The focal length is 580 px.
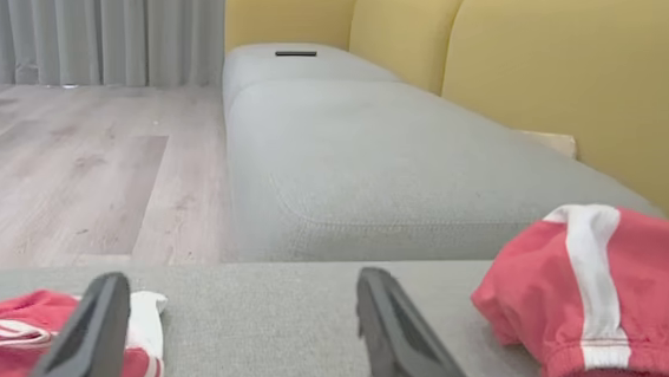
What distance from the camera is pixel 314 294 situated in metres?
0.454

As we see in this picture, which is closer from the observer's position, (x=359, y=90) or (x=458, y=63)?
(x=359, y=90)

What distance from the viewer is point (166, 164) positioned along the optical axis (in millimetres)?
2077

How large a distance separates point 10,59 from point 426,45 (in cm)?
289.3

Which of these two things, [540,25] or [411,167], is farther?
[540,25]

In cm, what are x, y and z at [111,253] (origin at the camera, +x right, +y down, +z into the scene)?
(-53.9, 15.6, 133.0)

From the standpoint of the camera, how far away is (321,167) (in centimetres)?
87.5

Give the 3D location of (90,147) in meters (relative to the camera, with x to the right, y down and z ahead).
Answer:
(-0.983, -0.172, 2.230)

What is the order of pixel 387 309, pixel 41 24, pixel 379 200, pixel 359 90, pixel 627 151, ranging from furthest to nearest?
pixel 41 24 > pixel 359 90 > pixel 627 151 > pixel 379 200 > pixel 387 309

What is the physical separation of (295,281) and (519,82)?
3.444 feet

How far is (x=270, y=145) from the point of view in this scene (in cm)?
103.8

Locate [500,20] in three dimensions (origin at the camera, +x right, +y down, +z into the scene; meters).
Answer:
(0.389, -0.397, 1.488)

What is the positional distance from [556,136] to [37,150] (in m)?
1.826

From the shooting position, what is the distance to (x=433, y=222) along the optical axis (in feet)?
2.474

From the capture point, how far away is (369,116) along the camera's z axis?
1.164 metres

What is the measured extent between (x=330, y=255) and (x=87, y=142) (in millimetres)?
1898

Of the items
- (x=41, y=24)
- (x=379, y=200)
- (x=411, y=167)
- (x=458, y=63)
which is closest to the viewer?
(x=379, y=200)

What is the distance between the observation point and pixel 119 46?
3.638 metres

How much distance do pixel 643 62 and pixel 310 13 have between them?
214.1cm

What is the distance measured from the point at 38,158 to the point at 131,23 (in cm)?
185.0

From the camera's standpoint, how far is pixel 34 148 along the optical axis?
7.038ft

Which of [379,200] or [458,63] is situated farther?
[458,63]

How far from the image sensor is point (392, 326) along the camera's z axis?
8.9 cm
